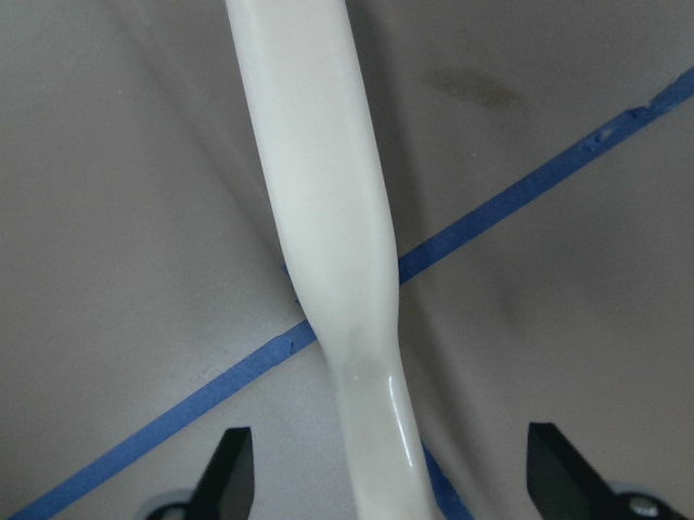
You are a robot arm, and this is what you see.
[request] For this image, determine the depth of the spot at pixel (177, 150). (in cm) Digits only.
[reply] 21.7
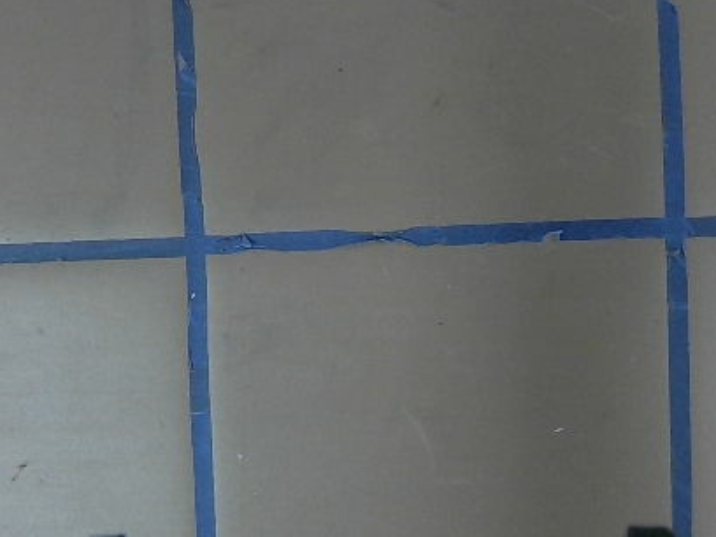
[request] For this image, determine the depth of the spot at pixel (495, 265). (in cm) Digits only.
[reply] 40.3
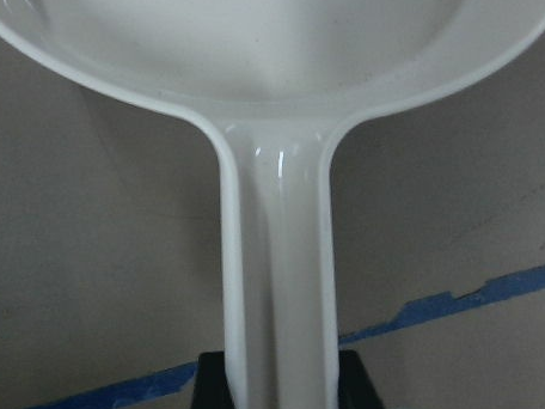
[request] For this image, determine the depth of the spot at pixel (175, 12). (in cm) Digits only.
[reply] 19.9
